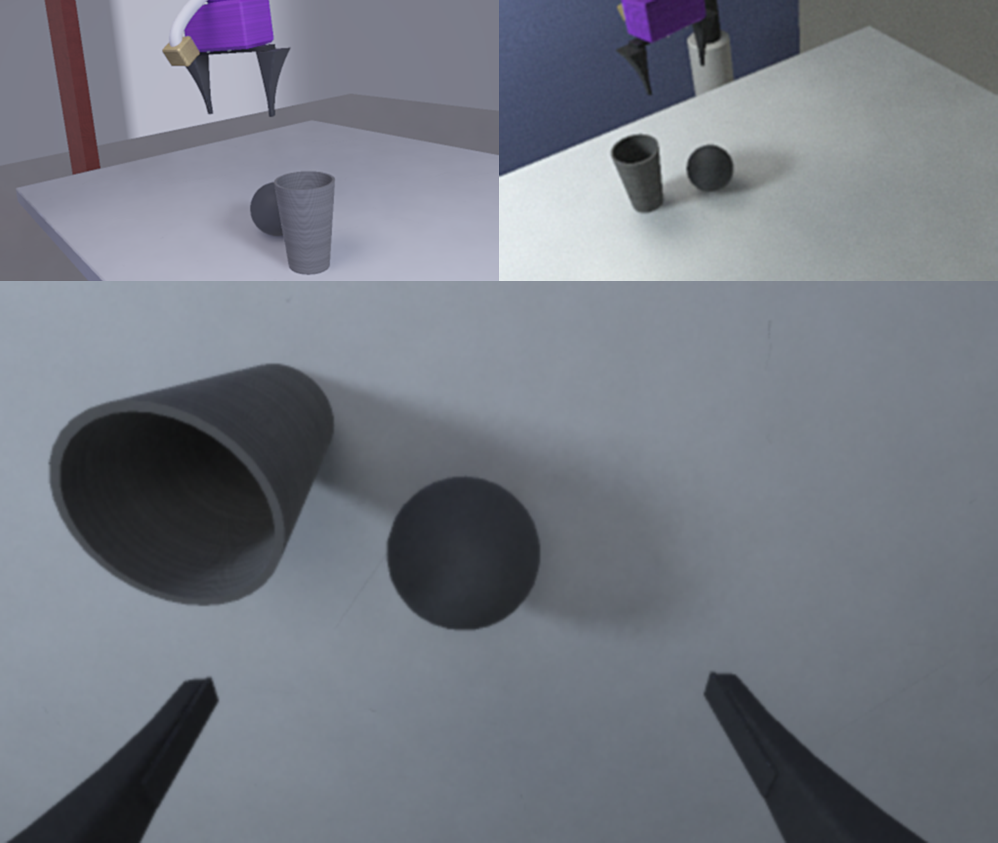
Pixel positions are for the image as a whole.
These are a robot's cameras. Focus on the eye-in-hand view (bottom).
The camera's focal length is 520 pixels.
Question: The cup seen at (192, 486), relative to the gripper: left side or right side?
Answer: That's left.

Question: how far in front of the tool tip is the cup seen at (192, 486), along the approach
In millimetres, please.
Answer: About 128 millimetres along the axis.

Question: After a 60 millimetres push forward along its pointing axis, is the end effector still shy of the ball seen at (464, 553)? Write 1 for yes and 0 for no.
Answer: 1

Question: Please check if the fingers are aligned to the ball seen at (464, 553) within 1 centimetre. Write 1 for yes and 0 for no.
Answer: 0

